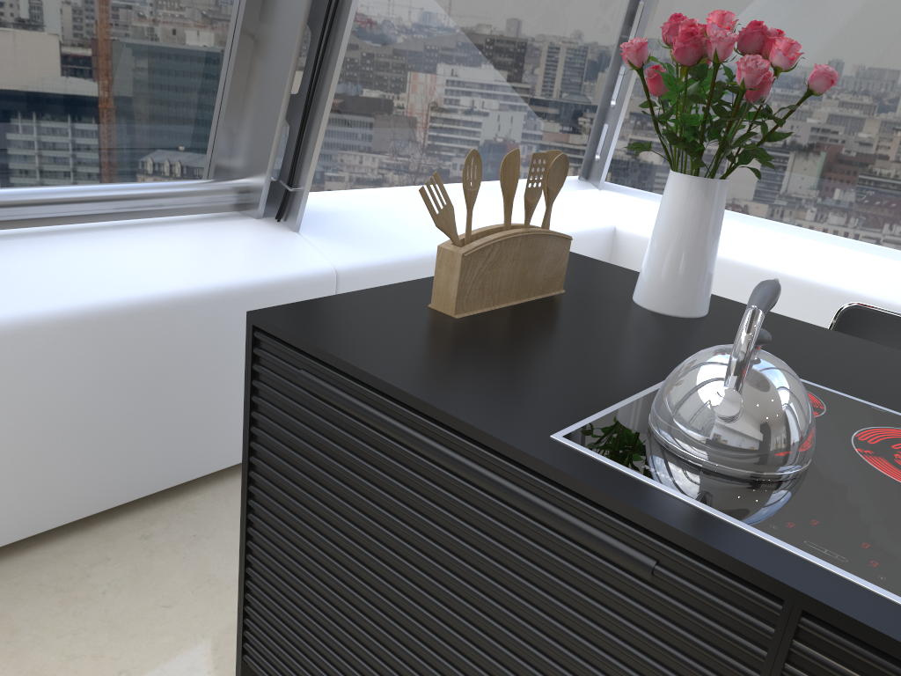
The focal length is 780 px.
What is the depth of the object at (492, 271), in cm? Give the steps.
Opposite edges: (433, 282), (569, 249)
Actual size ≈ 28.2 cm
Size in the image = √((569 − 433)² + (282 − 249)²) = 140 px
Distance = focal length × actual size / size in the image = 780 × 28.2 / 140 = 157.1 cm
